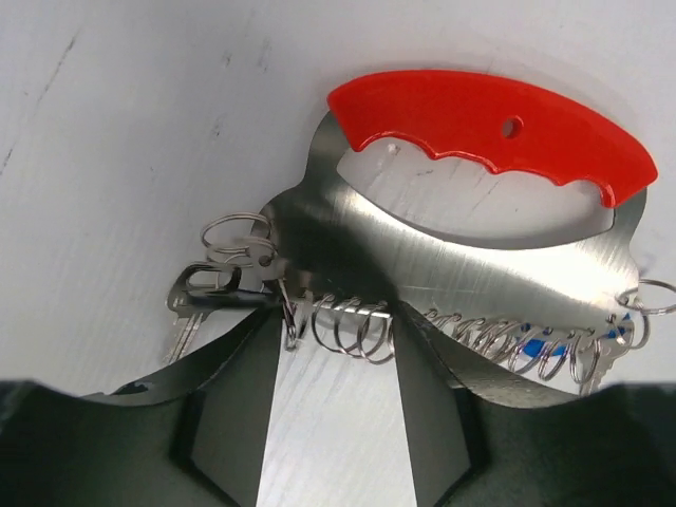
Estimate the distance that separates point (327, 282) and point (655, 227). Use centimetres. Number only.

13.5

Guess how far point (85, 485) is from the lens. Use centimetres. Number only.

4.3

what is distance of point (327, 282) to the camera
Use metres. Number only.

0.146

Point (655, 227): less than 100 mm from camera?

Nope

